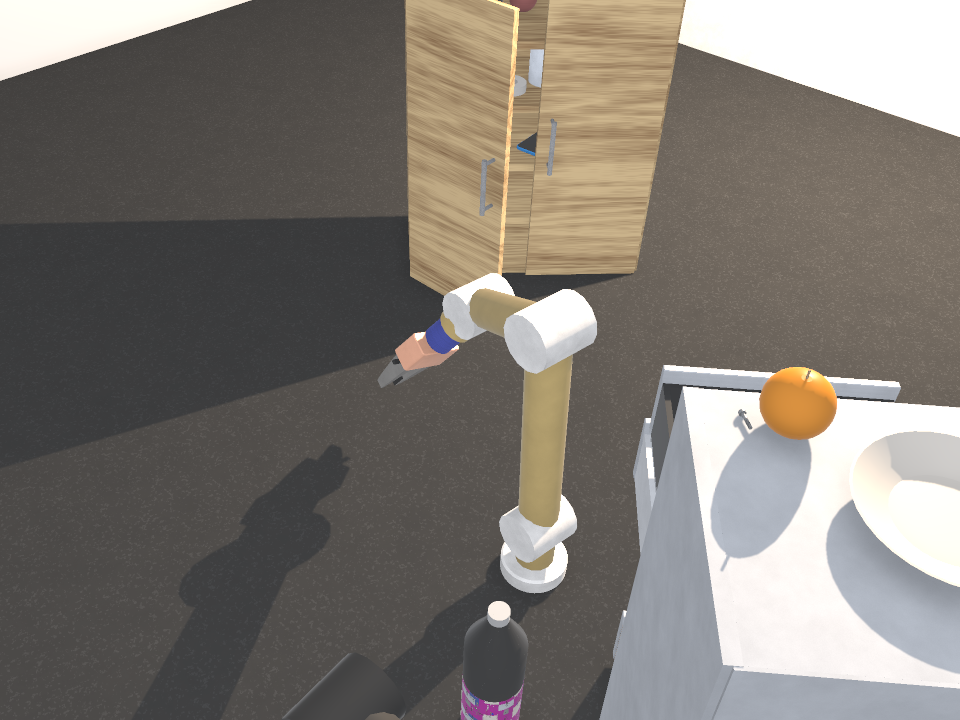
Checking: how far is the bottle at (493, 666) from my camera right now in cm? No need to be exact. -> 123 cm
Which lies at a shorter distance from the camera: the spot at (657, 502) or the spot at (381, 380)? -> the spot at (657, 502)
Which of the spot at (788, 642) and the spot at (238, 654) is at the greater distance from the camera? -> the spot at (238, 654)
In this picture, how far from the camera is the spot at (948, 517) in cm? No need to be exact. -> 83 cm
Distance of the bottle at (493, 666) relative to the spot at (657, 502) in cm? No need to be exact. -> 35 cm
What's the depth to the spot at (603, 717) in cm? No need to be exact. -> 137 cm
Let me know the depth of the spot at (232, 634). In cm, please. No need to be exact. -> 152 cm
